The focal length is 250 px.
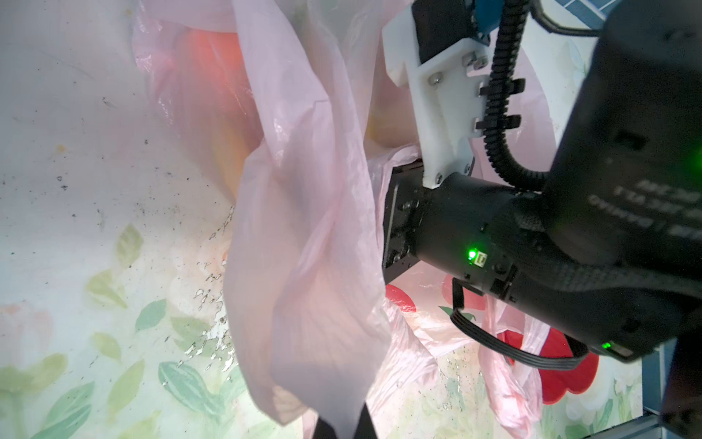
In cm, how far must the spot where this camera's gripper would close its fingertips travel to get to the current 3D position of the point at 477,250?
8.4

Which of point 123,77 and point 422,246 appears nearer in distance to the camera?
point 422,246

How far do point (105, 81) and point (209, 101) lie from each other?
0.237 feet

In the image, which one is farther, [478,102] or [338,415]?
[478,102]

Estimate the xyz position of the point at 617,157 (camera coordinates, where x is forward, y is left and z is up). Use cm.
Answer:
(6.9, -7.8, 2.2)

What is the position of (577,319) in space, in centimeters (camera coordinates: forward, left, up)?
(10.0, -9.6, -3.0)

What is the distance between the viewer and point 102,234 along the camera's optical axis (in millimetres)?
189

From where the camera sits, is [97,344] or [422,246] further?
[97,344]

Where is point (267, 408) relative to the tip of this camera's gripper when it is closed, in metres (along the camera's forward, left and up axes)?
(0.025, 0.035, -0.025)

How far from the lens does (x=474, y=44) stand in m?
0.109

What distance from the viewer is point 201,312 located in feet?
0.694

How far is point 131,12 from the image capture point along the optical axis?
7.95 inches

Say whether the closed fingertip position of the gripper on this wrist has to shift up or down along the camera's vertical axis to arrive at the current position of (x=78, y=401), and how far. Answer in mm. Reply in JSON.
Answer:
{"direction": "down", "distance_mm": 59}

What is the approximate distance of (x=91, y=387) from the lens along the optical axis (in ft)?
0.598

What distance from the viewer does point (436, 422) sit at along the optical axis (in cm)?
30.2

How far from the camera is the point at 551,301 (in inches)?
4.10

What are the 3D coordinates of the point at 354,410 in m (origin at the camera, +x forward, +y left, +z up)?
(0.072, -0.004, -0.046)

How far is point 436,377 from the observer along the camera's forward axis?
0.303m

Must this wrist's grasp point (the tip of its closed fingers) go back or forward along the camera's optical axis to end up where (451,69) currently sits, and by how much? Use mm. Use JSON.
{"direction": "forward", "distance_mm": 22}

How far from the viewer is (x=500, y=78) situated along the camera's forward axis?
0.108 metres

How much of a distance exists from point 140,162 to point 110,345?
135mm

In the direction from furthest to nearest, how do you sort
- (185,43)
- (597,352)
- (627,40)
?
(185,43) → (597,352) → (627,40)

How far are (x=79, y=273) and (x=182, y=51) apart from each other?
7.35 inches

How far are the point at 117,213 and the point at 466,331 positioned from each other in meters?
0.264

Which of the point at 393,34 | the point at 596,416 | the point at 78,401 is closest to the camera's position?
the point at 393,34

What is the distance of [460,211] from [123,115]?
25.8 centimetres

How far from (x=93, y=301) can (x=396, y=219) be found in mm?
229
